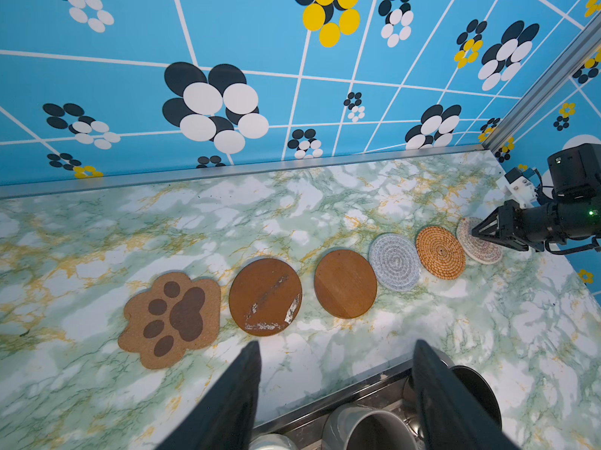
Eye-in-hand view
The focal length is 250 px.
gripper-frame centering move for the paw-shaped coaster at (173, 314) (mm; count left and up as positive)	(224, -195)
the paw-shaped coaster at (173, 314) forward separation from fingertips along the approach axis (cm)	19.5
